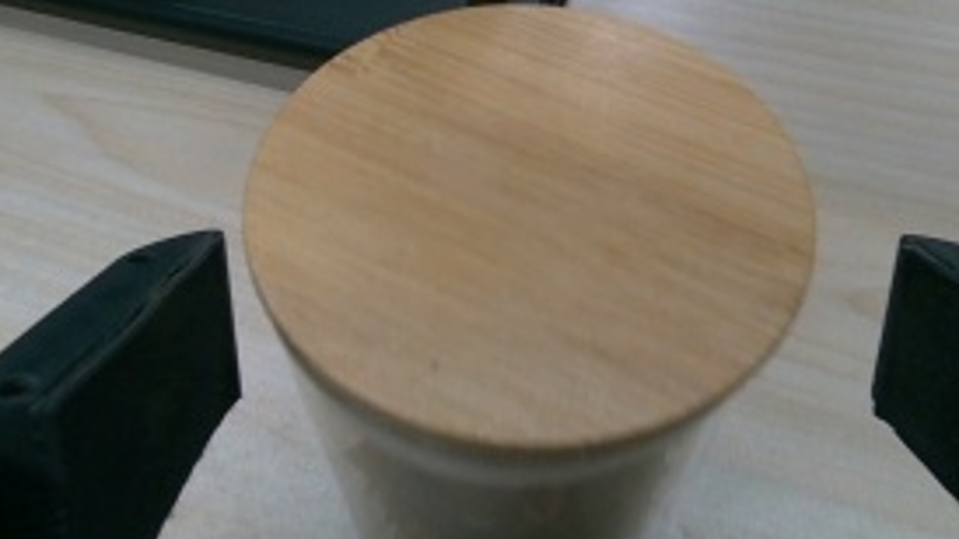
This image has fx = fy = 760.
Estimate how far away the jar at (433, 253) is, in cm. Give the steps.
Actual span ~ 6.0 cm
Opposite edges: (263, 142), (700, 426)
Span in pixels = sqrt((700 - 263)**2 + (426 - 142)**2) = 521 px
Depth = focal length * actual span / span in pixels = 760 * 6.0 / 521 = 8.8 cm
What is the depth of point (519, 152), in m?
0.094
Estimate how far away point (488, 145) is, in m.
0.095
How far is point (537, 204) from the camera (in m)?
0.089
